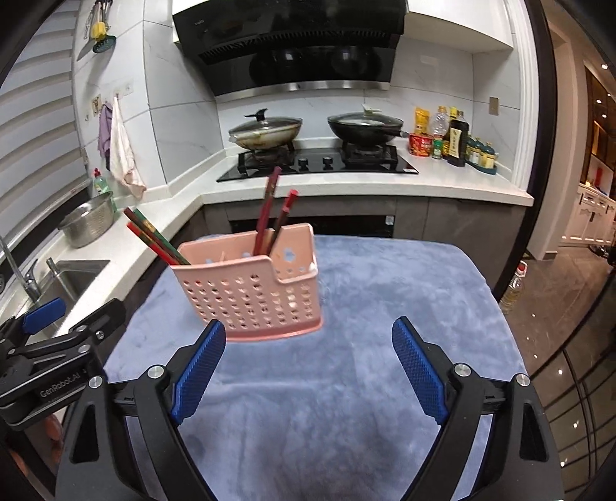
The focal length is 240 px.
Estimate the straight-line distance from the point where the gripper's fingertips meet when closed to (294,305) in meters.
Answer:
0.191

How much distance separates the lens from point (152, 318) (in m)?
0.384

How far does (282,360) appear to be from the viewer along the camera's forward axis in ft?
1.017

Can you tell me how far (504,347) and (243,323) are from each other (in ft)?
1.320

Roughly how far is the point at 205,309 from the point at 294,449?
21.8cm

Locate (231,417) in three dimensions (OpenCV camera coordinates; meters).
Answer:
(-0.097, 0.199, 0.239)

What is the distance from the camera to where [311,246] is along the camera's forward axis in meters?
0.322

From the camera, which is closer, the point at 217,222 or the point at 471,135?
the point at 217,222

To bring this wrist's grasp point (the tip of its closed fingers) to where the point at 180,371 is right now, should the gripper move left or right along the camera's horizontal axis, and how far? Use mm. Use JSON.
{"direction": "left", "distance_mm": 47}

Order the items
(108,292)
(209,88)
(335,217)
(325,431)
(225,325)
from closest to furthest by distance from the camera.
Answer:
(325,431) < (225,325) < (108,292) < (335,217) < (209,88)

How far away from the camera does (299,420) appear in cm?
23.6

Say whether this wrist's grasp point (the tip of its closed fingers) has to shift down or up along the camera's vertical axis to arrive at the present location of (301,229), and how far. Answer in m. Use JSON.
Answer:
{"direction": "up", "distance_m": 0.076}

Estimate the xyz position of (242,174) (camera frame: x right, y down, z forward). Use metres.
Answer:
(-0.259, -0.326, 0.862)

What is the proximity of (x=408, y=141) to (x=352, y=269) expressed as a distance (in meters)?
1.024

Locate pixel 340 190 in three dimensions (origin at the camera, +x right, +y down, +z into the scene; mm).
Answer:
(98, -216, 736)

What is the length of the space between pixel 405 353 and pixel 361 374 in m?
0.212

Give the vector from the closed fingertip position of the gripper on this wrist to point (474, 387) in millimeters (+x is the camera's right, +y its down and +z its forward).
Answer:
(54, 7, -72)

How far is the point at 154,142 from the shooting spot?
646 millimetres

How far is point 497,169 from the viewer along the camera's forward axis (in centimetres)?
84.6

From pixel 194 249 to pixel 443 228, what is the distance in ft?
2.721

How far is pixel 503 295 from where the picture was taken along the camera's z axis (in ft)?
3.529

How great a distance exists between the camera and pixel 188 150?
867mm

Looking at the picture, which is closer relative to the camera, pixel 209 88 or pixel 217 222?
pixel 217 222

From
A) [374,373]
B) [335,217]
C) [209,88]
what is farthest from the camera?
[209,88]

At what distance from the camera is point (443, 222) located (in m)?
0.780

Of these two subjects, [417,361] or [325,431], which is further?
[325,431]

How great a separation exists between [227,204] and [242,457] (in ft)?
2.497
